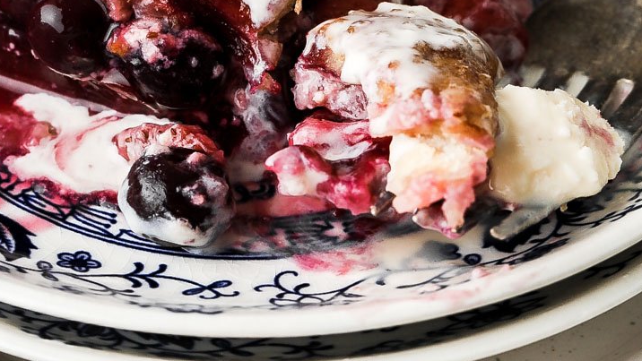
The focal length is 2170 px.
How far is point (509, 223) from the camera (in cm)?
32.2
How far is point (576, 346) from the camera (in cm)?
31.9
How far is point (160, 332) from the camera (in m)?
0.307
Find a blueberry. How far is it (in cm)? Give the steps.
Position in the image: (177, 197)
Edge pixels: (121, 187), (232, 207)
Span in the image = √((232 - 121)² + (207 - 187)²) = 113 px
Real span ≈ 1.7 cm
Depth = focal length · real span / span in the image = 2170 · 1.7 / 113 = 32.6 cm
